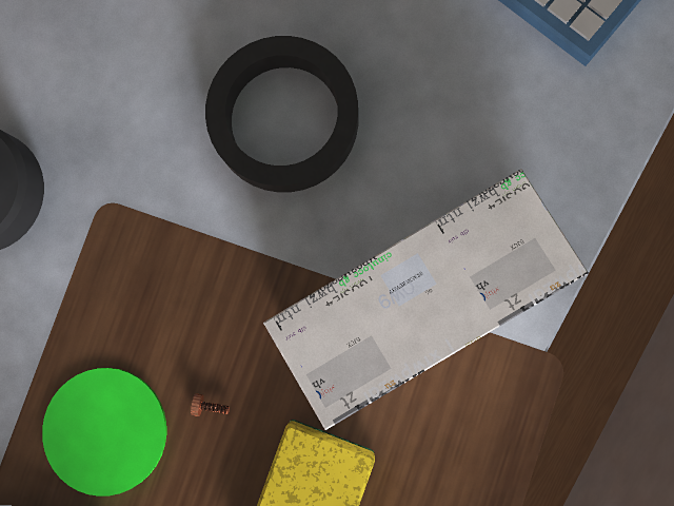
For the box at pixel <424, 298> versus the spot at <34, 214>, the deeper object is the spot at <34, 214>.
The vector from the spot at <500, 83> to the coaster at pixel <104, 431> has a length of 36 centimeters.
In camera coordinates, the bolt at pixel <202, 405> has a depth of 49 centimeters.
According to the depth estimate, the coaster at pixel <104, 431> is 49 centimeters from the camera.
